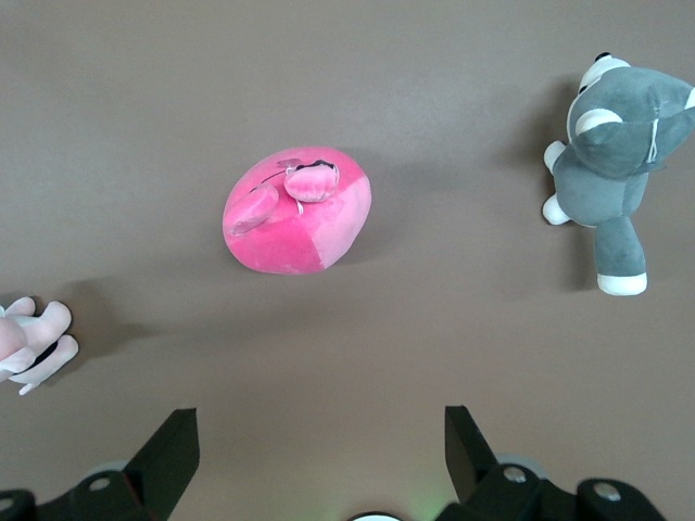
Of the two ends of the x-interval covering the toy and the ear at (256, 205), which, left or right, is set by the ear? right
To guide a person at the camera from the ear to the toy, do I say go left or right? left
